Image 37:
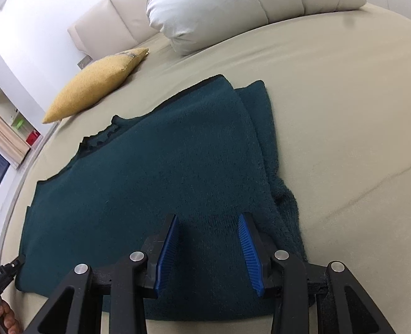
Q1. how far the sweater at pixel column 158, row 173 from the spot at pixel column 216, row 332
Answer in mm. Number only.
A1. 137

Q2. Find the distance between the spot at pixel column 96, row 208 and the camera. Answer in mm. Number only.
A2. 185

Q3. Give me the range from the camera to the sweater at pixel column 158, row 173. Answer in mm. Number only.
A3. 171

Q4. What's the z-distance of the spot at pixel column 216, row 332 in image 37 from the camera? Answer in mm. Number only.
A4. 81

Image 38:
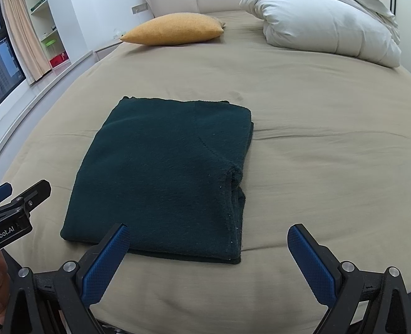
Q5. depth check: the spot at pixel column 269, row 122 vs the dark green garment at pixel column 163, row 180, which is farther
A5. spot at pixel column 269, row 122

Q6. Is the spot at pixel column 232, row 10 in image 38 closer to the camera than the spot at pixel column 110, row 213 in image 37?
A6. No

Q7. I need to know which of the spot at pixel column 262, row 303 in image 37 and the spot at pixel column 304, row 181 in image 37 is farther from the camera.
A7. spot at pixel column 304, row 181 in image 37

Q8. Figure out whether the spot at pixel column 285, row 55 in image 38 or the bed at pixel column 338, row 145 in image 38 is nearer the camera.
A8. bed at pixel column 338, row 145 in image 38

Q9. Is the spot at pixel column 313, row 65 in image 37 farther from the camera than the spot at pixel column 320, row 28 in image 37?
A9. No

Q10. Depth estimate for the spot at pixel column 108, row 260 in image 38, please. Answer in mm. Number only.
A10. 77

